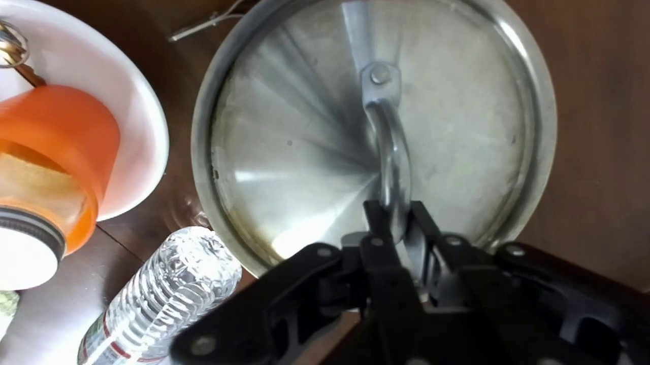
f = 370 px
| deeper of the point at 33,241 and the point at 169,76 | the point at 169,76 |
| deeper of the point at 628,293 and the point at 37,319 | the point at 37,319 |
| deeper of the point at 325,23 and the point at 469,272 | the point at 325,23 |
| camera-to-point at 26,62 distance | 20.9 cm |
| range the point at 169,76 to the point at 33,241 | 12.2 cm |
